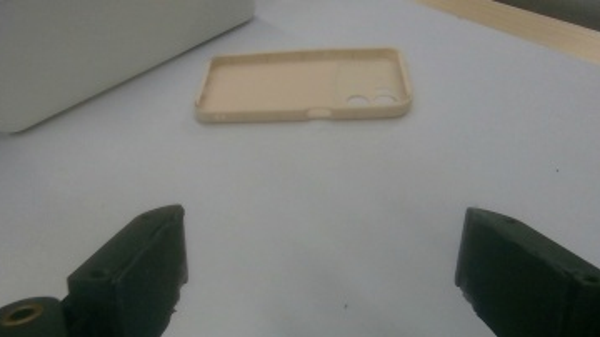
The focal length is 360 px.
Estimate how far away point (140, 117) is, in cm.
28.9
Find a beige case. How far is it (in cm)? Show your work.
Location: (302, 85)
Opposite edges: (203, 88), (409, 81)
Size in the image = √((409 - 203)² + (88 - 81)²) = 206 px
Physical size ≈ 16.6 cm
Depth = focal length × physical size / size in the image = 360 × 16.6 / 206 = 29.0 cm
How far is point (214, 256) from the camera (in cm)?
21.0
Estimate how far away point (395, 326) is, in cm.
17.8
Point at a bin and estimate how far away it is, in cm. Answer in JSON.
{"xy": [60, 50], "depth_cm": 27.1}
